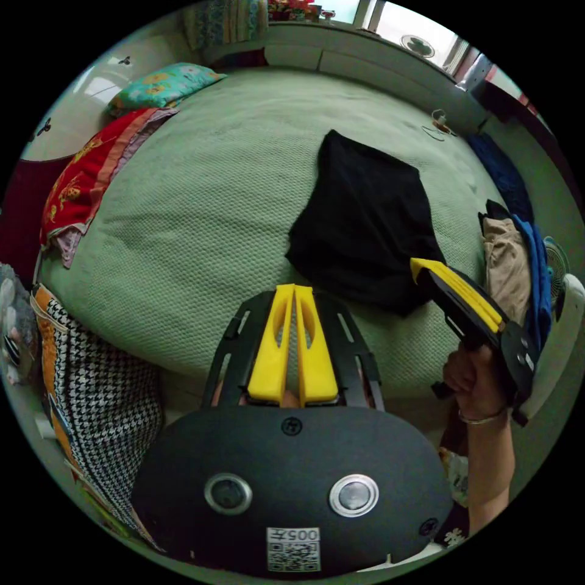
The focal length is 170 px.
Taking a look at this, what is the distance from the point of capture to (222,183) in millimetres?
316

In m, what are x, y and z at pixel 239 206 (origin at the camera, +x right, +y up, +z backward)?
(-0.116, 0.188, -0.315)

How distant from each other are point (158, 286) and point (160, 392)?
1000 mm

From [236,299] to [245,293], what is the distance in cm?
1.9

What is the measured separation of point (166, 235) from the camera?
11.91 inches

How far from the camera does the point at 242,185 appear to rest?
1.047 feet

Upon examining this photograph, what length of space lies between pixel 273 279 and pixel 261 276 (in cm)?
2.4

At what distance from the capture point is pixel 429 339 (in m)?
0.307

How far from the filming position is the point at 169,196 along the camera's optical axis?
11.99 inches

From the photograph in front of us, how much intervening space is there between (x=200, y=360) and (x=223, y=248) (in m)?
0.220

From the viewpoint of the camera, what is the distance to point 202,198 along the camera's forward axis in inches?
12.19

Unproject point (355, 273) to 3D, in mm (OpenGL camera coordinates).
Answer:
(116, 45, -316)

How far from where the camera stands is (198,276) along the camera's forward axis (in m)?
0.299

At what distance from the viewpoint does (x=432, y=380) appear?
306 mm

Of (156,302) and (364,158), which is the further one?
(364,158)

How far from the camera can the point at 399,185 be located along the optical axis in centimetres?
35.2

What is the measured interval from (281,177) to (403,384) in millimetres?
530

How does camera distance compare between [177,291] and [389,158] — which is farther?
[389,158]

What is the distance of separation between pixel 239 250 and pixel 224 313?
121 millimetres

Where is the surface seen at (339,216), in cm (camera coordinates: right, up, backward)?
(9.1, 16.7, -32.5)

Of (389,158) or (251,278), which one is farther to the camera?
(389,158)
